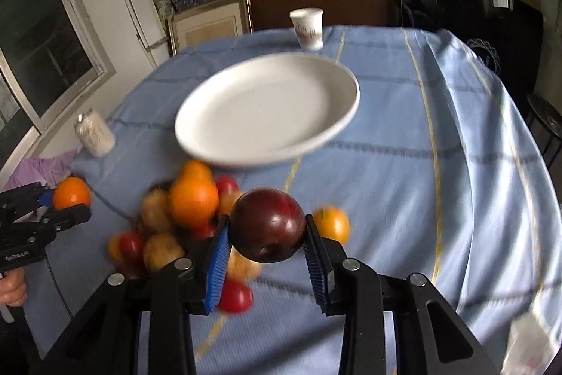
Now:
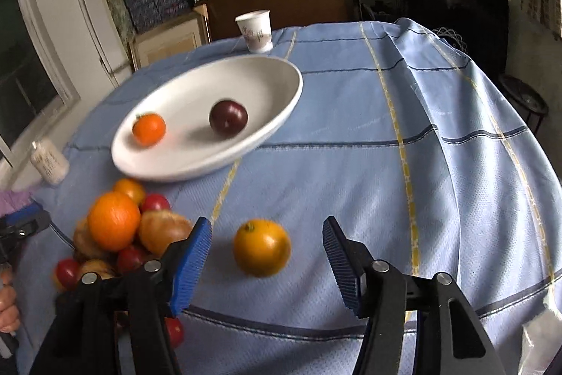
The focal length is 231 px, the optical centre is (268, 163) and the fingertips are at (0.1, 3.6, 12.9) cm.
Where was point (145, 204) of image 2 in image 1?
[217, 185]
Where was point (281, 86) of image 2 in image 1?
[336, 88]
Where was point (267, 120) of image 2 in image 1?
[328, 122]
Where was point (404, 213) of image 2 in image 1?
[433, 213]
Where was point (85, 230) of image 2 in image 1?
[156, 205]
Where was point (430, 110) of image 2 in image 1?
[462, 128]
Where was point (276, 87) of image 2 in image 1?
[331, 89]
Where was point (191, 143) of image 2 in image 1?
[256, 134]
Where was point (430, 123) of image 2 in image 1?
[460, 141]
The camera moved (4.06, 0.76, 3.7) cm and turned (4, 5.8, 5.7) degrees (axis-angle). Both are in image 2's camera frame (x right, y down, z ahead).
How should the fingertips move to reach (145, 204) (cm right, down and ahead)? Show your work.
Match in image 1: (217, 185)
Lens distortion: too large to triangulate
Depth by eye ≈ 18.5 cm
Right of the camera ≈ -11.1 cm
Down from the camera ≈ 3.7 cm
From the fingertips = (right, down, depth) - fingertips = (-11.1, 3.7, 18.5) - (0.1, 3.6, 12.9) = (-11.2, 0.1, 5.6) cm
Between the fingers? no
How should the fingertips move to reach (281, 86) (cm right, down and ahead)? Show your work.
Match in image 1: (336, 88)
Lens distortion: too large to triangulate
Depth by eye ≈ 28.5 cm
Right of the camera ≈ 1.7 cm
Down from the camera ≈ -9.9 cm
From the fingertips = (right, down, depth) - fingertips = (1.7, -9.9, 28.5) - (0.1, 3.6, 12.9) = (1.6, -13.5, 15.6) cm
Between the fingers? no
